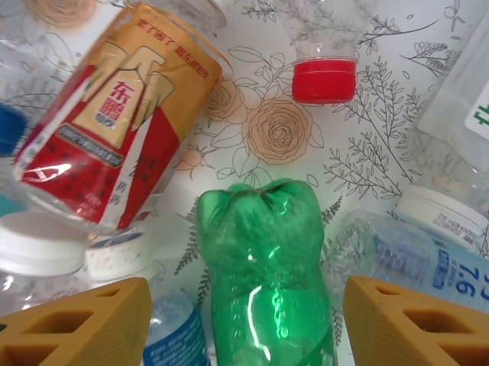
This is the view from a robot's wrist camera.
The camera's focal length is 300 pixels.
Needed: the hand-frame displacement taking the fingertips to the blue cap at pixel column 12, row 118. (in cm) Spell it out. Eleven centimetres to the left, four centimetres up, eight centimetres forward.
Compute the distance along the gripper's forward axis from the finger tips to the green translucent plastic bottle at pixel column 260, row 236. (in cm) Spell it out. Four centimetres.
